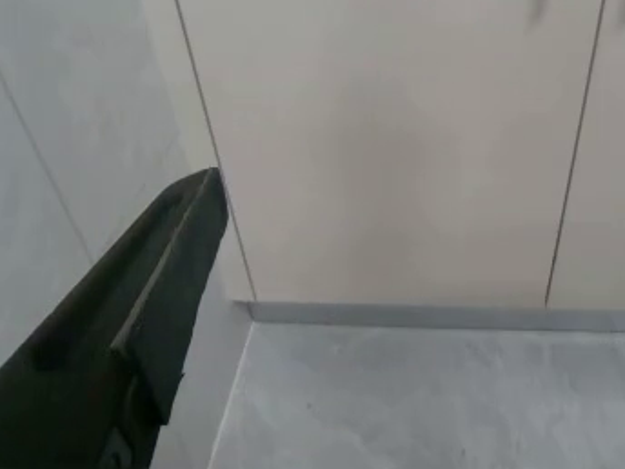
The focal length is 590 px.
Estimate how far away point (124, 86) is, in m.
0.56
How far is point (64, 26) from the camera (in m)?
0.47
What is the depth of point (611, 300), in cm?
85.9
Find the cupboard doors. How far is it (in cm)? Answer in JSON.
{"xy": [389, 97], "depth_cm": 64.2}
